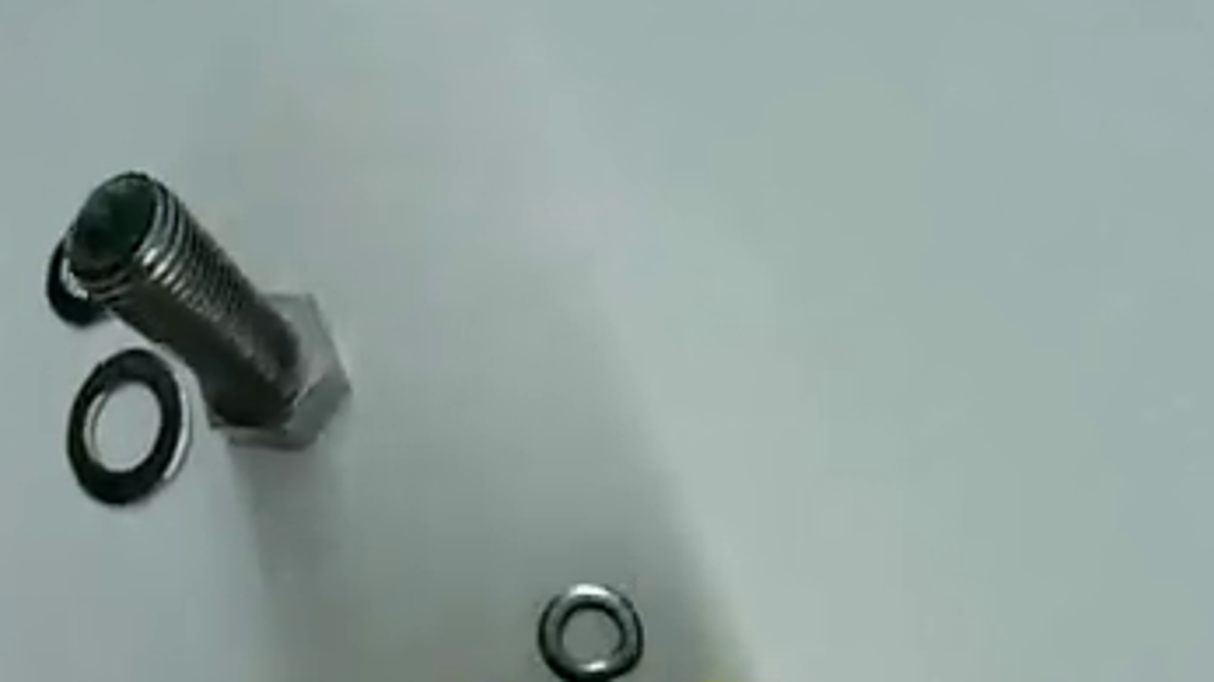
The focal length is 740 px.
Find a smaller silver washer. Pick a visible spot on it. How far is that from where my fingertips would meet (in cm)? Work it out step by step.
Where the fingertips would meet: at (634, 675), depth ≈ 12.8 cm
Smaller silver washer: at (579, 666), depth ≈ 13.0 cm
Forward = object depth - fingertip depth = 13.0 - 12.8 = 0.2 cm
Right of the fingertips ≈ -1.0 cm
Down from the fingertips ≈ -0.1 cm
Straight-line distance = √(forward² + right² + down²) = √(0.2² + (-1.0)² + (-0.1)²) = 1.0 cm
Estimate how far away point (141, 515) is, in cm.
14.0
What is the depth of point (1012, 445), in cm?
14.2
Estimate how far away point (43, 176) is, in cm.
17.3
